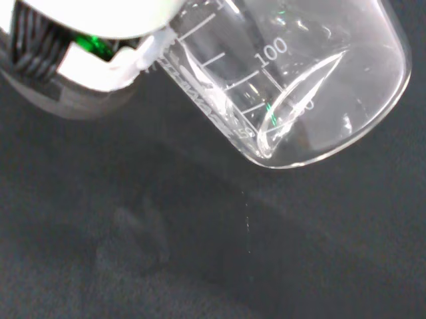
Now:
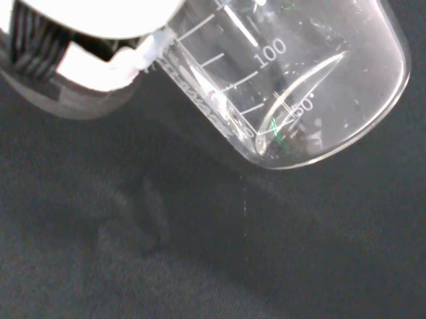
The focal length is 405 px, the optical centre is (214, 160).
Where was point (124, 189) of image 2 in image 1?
[123, 207]
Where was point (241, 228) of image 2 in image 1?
[244, 245]
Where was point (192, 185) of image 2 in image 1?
[191, 201]
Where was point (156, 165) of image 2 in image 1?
[154, 182]
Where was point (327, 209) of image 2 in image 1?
[336, 224]
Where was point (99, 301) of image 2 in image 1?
out of view
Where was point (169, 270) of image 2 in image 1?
[169, 291]
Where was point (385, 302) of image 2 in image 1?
out of view
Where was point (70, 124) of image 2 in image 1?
[68, 144]
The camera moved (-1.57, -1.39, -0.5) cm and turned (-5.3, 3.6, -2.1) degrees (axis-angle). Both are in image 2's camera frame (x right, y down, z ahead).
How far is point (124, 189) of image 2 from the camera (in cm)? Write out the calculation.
Same point in image 1: (123, 207)
Lens distortion: small
Corrected for the turn = (123, 207) rotated by (5.3, -3.6, 2.1) degrees = (95, 166)
Shift in x = 95 - 124 = -29 px
Pixels from centre = 95 - 214 = -119 px
Depth = (focal length * move right - pixels from centre * move ahead) / shift = (405 * (-1.57) - (-119) * (-0.5)) / (-29) = (-635.85 - 59.5) / (-29) = -695.35 / (-29) = 24.0 cm
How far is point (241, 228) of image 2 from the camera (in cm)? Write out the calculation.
Same point in image 1: (244, 245)
Lens distortion: small
Corrected for the turn = (244, 245) rotated by (5.3, -3.6, 2.1) degrees = (216, 207)
Shift in x = 216 - 241 = -25 px
Pixels from centre = 216 - 214 = 2 px
Depth = (focal length * move right - pixels from centre * move ahead) / shift = (405 * (-1.57) - 2 * (-0.5)) / (-25) = (-635.85 - (-1)) / (-25) = -634.85 / (-25) = 25.4 cm
